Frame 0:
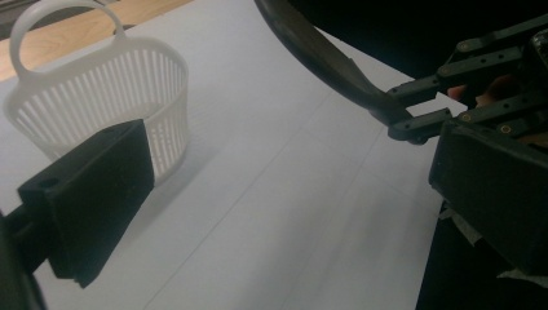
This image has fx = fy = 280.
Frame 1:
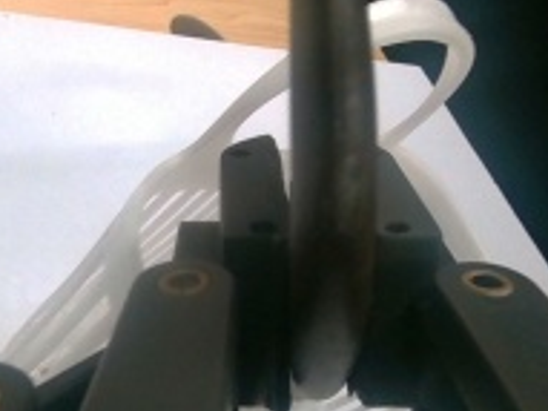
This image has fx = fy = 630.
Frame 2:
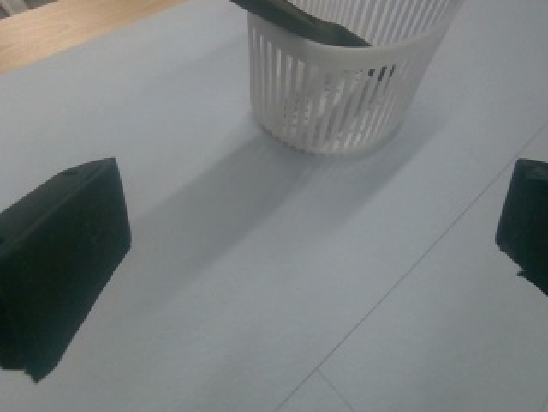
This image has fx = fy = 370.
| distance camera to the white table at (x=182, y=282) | 20.8 centimeters. |
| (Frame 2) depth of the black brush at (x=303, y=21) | 17.0 centimeters. |
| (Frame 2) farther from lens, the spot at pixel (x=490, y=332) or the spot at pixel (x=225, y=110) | The spot at pixel (x=225, y=110). |
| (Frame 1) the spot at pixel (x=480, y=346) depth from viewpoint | 6.9 centimeters. |
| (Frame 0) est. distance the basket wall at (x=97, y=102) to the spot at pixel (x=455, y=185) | 30.2 centimeters. |
